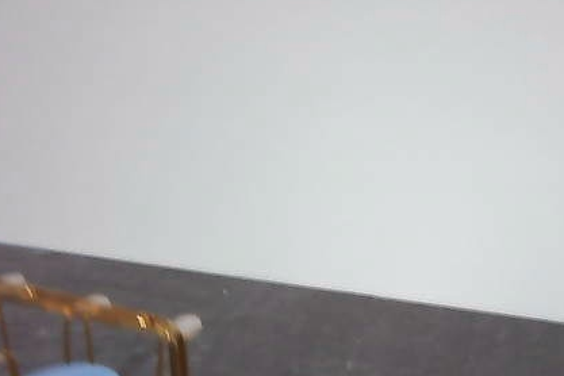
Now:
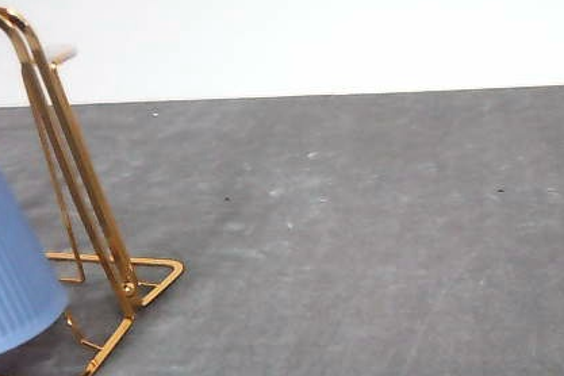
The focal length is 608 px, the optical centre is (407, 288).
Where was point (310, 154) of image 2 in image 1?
[348, 364]
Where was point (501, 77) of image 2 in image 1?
[517, 307]
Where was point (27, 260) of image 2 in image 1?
out of view
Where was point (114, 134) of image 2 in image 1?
[190, 309]
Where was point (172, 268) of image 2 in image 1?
out of view
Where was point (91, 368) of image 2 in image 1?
out of view
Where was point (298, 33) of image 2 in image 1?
[356, 245]
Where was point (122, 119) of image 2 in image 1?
[198, 292]
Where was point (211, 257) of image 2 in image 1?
out of view
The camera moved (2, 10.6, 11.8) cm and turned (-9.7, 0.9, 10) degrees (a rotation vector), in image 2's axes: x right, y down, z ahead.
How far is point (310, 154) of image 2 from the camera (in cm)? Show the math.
Match in image 1: (348, 364)
Lens distortion: small
With the camera's turn undone = (348, 364) rotated by (9.7, -0.9, -10) degrees = (344, 271)
Parallax in y = 271 - 154 = 117 px
Pixels from centre = 271 - 288 = -17 px
Depth = (focal length * move down - pixels from centre * move ahead) / parallax = (608 * 10.6 - (-17) * 11.8) / 117 = (6444.8 - (-200.6)) / 117 = 6645.4 / 117 = 56.8 cm
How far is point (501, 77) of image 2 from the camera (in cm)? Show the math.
Match in image 1: (517, 307)
Lens distortion: small
With the camera's turn undone = (517, 307) rotated by (9.7, -0.9, -10) degrees = (501, 185)
Parallax in y = 185 - 77 = 108 px
Pixels from centre = 185 - 288 = -103 px
Depth = (focal length * move down - pixels from centre * move ahead) / parallax = (608 * 10.6 - (-103) * 11.8) / 108 = (6444.8 - (-1215.4)) / 108 = 7660.2 / 108 = 70.9 cm
